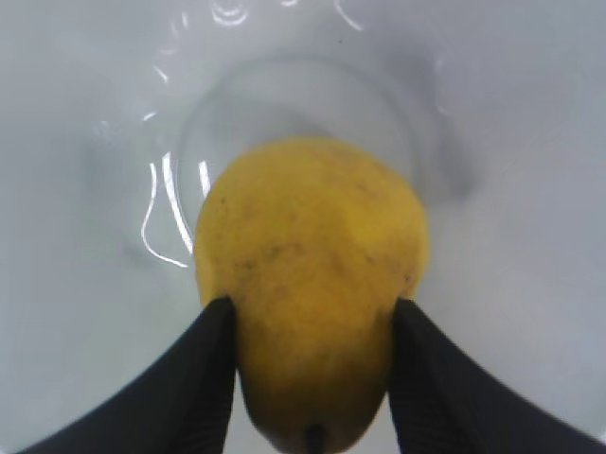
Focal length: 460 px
| estimated depth of the surface at (98, 429) (cm) | 7 |
| depth of the surface at (201, 308) (cm) | 17 |
| distant one of the surface at (5, 97), the surface at (372, 215) | surface at (5, 97) |
| estimated 3D distance, the surface at (153, 338) to the surface at (98, 429) (cm) | 11 |
| the surface at (153, 338) depth (from camera) (cm) | 17 |
